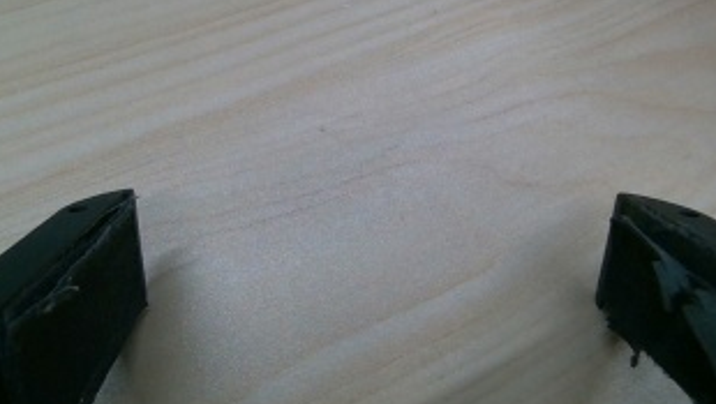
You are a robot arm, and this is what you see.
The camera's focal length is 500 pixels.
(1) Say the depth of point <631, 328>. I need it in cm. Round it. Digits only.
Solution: 9
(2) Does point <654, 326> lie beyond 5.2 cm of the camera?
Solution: Yep
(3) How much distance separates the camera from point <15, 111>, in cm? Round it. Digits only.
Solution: 12
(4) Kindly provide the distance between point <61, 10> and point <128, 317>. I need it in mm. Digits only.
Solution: 97
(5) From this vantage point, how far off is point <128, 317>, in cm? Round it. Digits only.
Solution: 8
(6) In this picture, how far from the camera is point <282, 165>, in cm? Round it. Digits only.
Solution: 12
